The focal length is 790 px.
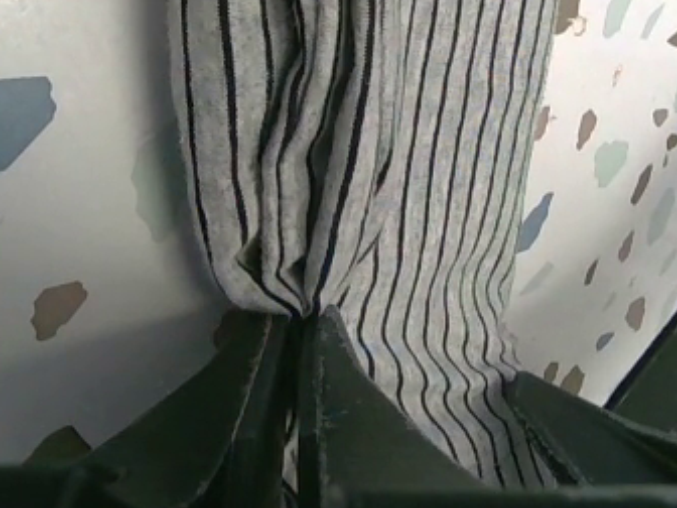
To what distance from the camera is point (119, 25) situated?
0.11 m

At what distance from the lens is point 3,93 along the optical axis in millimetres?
100

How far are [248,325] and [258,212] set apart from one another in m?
0.02

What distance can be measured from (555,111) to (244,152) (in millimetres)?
102

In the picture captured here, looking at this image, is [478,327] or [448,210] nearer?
[448,210]

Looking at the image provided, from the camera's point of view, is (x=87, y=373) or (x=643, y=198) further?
(x=643, y=198)

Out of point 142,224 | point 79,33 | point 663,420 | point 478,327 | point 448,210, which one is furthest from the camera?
point 663,420

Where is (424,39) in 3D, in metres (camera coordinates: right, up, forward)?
(0.016, 0.040, 0.143)

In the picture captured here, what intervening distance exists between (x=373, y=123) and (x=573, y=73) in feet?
0.28

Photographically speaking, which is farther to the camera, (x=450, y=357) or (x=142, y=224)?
(x=450, y=357)

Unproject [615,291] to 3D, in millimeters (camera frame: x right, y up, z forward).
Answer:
(95, -12, 270)

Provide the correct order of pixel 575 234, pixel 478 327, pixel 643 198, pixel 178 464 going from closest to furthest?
pixel 178 464, pixel 478 327, pixel 575 234, pixel 643 198

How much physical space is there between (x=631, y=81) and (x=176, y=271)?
5.79 inches

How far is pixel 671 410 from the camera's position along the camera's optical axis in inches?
14.08

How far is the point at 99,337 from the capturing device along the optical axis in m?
0.13

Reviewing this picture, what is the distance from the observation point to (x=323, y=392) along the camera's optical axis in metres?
0.10

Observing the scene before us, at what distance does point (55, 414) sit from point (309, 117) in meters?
0.06

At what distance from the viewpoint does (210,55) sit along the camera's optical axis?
0.11 m

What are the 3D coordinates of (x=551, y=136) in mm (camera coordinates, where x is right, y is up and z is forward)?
(54, 30, 198)

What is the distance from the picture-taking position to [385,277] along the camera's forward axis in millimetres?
159

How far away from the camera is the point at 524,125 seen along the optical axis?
6.79 inches

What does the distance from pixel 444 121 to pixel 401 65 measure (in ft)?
0.06

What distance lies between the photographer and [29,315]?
0.12 metres
